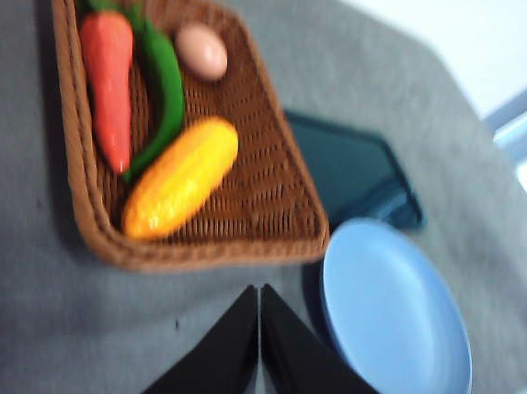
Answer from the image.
how much do i slide the jaws over and up or down so they're lined up on the red-orange carrot
Give it in millimeters.
115 millimetres to the left, 45 millimetres up
Where do I need to move, side to side and up and down, to be pointing at the pale pinkish egg in millimeters?
59 millimetres to the left, 60 millimetres up
What's the along-axis gap between the gripper tips and the pale pinkish egg in millimeters?
roughly 333 millimetres
Along the gripper frame's vertical axis, how far is the green pepper from where the gripper points in millimeters?
30 millimetres up
How far forward along the approach axis does the brown wicker basket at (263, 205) sit relative to the gripper's fingertips in millimeters?
roughly 240 millimetres
Does the extended centerline of the gripper come within 50 millimetres of the brown wicker basket?
no
Would you say the orange-yellow corn is left or right of the gripper?
left
